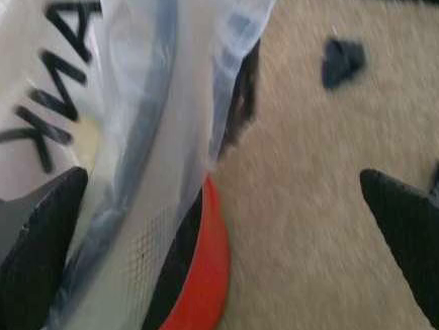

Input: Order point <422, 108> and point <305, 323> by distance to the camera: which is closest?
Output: Point <305, 323>.
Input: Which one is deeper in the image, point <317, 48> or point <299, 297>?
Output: I'd go with point <317, 48>.
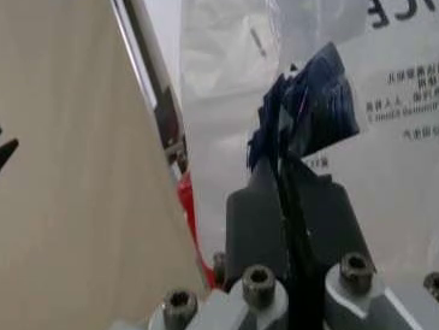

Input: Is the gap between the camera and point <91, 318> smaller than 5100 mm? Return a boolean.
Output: true
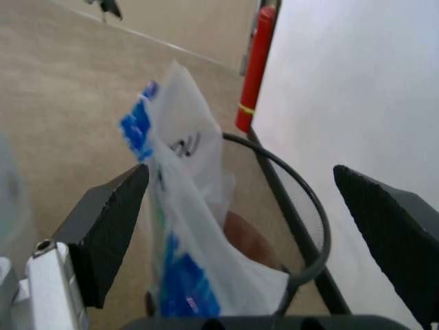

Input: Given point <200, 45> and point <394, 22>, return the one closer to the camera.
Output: Point <394, 22>, by the look of it.
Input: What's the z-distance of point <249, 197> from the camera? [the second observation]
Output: 118 mm from the camera.
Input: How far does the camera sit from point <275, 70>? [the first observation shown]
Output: It's about 434 mm away.
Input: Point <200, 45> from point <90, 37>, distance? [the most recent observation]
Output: About 911 mm apart.
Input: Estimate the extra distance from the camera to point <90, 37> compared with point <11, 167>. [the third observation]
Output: Approximately 1406 mm.
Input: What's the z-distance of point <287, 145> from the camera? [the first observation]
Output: The depth is 394 mm.
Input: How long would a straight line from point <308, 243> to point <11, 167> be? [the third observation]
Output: approx 648 mm
